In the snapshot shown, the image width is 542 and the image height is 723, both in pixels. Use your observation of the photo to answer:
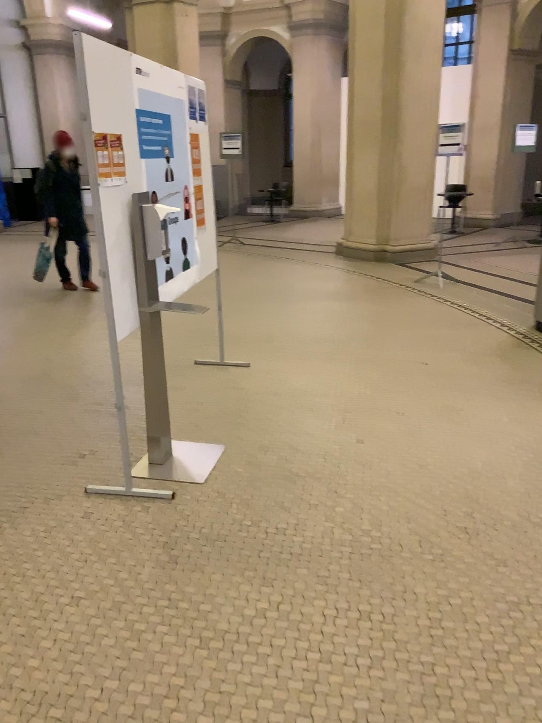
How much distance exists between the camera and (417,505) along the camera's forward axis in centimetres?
267

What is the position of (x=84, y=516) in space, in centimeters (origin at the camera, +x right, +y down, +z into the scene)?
(-81, 71, 262)

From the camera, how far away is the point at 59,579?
88.3 inches

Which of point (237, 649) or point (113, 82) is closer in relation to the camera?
point (237, 649)

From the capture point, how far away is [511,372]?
4250 mm

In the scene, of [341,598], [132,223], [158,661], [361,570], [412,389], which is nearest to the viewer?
[158,661]

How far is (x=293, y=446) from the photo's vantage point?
3234 mm

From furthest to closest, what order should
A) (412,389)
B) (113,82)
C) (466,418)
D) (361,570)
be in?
(412,389) > (466,418) > (113,82) > (361,570)

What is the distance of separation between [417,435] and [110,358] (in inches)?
68.4

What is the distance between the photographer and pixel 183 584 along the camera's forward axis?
2.21m

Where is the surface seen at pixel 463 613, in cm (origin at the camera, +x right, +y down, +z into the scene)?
(66, 89, 205)

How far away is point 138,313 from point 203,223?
1381mm

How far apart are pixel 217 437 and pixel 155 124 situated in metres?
1.67

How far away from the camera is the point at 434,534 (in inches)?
97.4

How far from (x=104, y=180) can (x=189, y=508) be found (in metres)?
1.46

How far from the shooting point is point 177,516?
2.62 m

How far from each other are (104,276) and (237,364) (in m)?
1.99

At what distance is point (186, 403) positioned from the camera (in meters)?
3.80

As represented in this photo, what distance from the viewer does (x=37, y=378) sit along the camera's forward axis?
14.0ft

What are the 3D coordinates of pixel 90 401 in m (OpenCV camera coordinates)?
(-1.16, 0.31, 3.88)

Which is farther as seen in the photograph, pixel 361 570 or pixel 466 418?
pixel 466 418

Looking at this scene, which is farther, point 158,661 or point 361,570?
point 361,570

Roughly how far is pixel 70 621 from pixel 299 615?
0.78 meters
